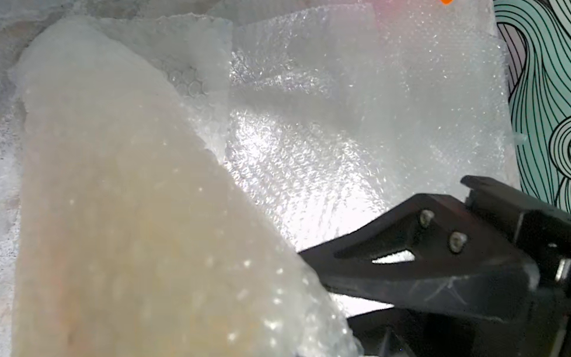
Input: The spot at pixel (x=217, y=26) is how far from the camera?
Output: Maybe 36.3 cm.
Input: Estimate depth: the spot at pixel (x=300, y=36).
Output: It's roughly 41.7 cm from the lens.
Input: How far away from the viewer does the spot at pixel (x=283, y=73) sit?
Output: I'd estimate 40.3 cm.
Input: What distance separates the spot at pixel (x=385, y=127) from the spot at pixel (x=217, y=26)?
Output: Just about 23.9 cm.
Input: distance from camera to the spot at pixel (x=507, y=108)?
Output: Roughly 65.2 cm from the viewpoint.
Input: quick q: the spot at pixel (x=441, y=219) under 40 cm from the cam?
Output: Yes.
